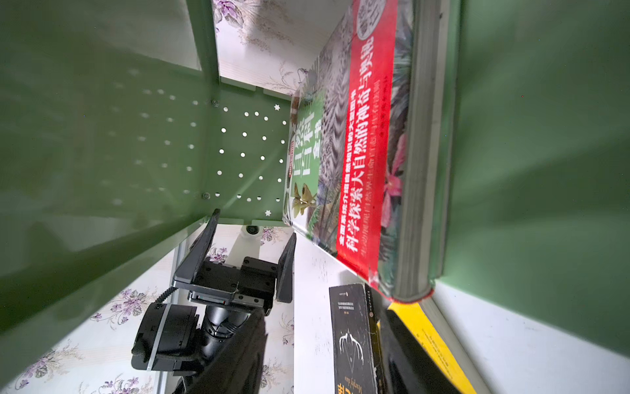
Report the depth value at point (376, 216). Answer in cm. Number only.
12.0
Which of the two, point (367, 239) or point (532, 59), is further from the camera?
point (367, 239)
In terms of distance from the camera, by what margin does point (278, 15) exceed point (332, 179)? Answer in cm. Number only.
13.2
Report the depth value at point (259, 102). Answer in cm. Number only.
35.4
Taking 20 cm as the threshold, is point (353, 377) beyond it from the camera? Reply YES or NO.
YES.
